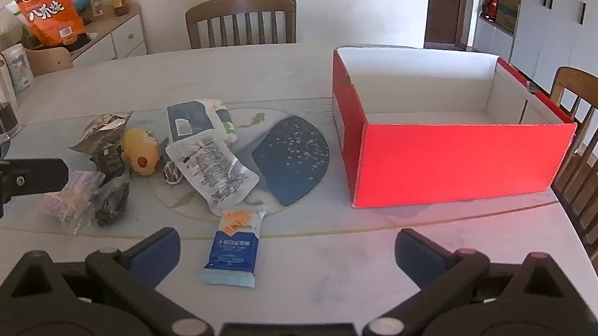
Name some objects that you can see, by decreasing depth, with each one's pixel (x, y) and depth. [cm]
- wooden chair: [42, 61]; 79.8 cm
- silver plastic packet: [106, 130]; 44.7 cm
- yellow plush toy: [141, 148]; 39.2 cm
- white plastic packet: [203, 158]; 38.0 cm
- clear plastic bag: [68, 205]; 34.6 cm
- clear plastic bag: [109, 203]; 34.0 cm
- blue snack packet: [232, 261]; 28.9 cm
- red cardboard box: [459, 145]; 28.2 cm

